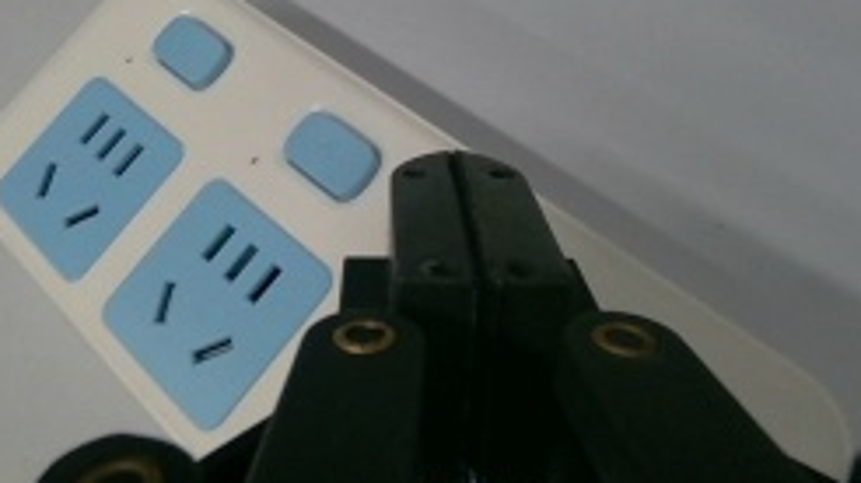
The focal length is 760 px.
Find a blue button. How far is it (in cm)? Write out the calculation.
Pixel: (330, 152)
Opposite edges: (313, 178), (353, 129)
Size in the image = √((353 − 313)² + (178 − 129)²) = 63 px
Physical size ≈ 1.1 cm
Distance = focal length × physical size ÷ size in the image = 760 × 1.1 ÷ 63 = 13.3 cm
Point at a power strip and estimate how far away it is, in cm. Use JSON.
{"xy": [190, 152], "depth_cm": 14.8}
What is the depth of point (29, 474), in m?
0.164
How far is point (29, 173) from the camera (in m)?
0.159
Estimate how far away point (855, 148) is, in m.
0.140
